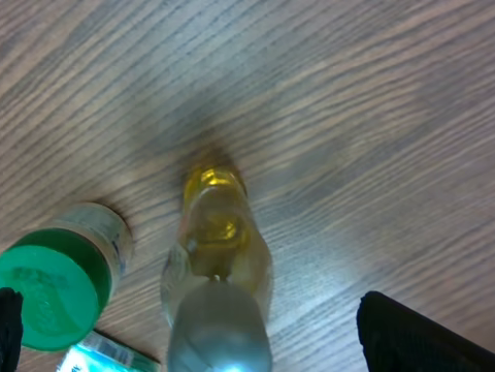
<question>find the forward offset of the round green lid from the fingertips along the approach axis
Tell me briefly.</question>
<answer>7.0cm along the approach axis.</answer>
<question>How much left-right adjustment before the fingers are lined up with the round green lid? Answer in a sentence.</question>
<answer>It comes to 7.7cm left.</answer>
